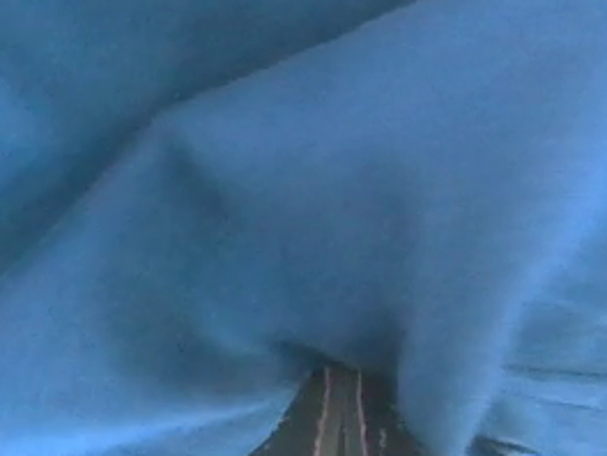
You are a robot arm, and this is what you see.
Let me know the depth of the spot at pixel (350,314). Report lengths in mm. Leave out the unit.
144
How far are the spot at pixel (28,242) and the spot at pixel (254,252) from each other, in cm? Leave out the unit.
3.8
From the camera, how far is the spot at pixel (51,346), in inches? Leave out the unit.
5.6
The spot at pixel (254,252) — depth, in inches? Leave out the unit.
5.6
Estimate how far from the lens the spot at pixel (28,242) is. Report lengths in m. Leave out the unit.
0.149
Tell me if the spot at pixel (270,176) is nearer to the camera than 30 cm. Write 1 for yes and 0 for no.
1
